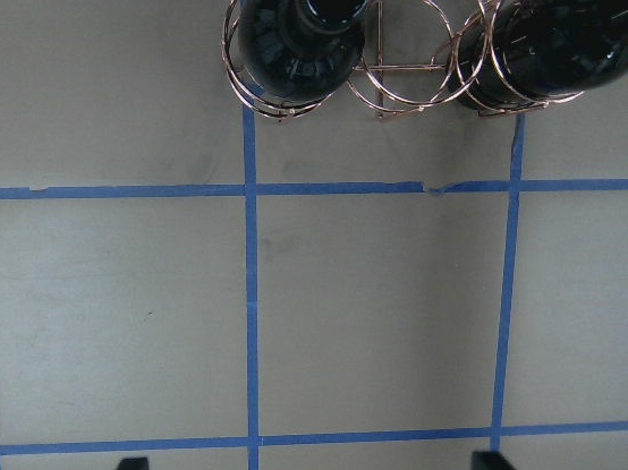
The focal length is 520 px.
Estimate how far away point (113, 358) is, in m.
0.481
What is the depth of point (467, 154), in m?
0.463
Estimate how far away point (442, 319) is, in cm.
49.0
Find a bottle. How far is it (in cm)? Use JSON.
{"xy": [302, 45], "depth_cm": 26.0}
